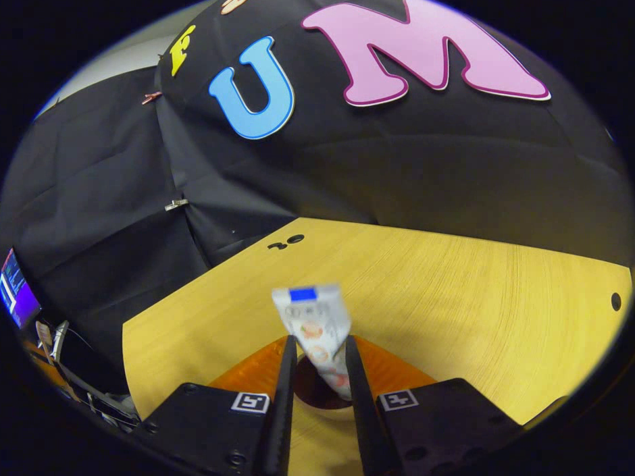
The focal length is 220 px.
Determine whether the surface at <338, 204> is positioned farther from the camera than the surface at <417, 385>.
a. No b. Yes
b.
distance camera the surface at <444, 295>
a. 0.174 meters b. 0.276 meters c. 0.109 meters
b.
Depth reading at the surface at <325, 333>?
a. 0.210 meters b. 0.133 meters
b.
How far away from the viewer does the surface at <372, 394> sit?
a. 0.103 meters b. 0.069 meters
b.
